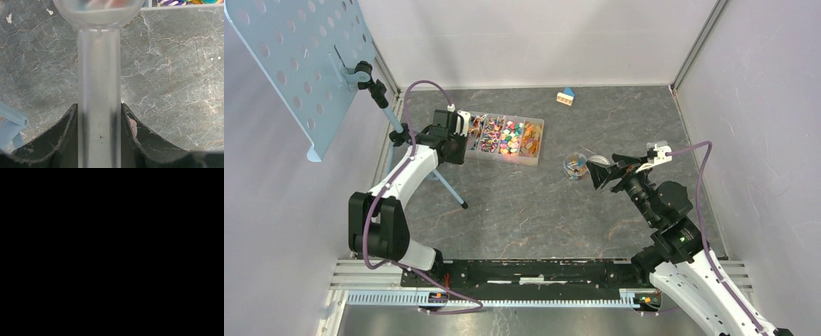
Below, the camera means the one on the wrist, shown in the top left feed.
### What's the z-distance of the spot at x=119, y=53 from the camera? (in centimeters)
Estimated at 13.1 cm.

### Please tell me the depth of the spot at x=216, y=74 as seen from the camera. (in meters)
The depth is 0.235 m.

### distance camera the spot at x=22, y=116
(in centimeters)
I'd estimate 22.5 cm.

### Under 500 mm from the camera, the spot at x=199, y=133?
Yes

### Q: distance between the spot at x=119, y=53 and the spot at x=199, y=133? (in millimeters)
Looks like 176 mm.

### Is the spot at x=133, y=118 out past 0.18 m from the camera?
No

